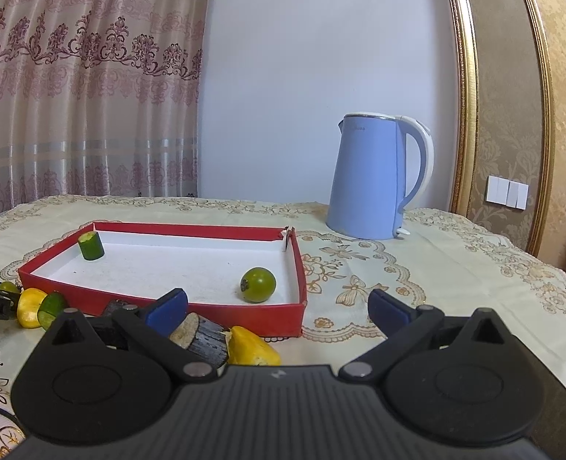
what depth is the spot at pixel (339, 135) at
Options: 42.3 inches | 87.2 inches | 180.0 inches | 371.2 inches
42.3 inches
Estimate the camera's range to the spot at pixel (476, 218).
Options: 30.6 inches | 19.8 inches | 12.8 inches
30.6 inches
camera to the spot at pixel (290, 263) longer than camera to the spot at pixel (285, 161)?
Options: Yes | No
No
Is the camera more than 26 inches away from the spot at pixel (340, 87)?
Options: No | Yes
Yes
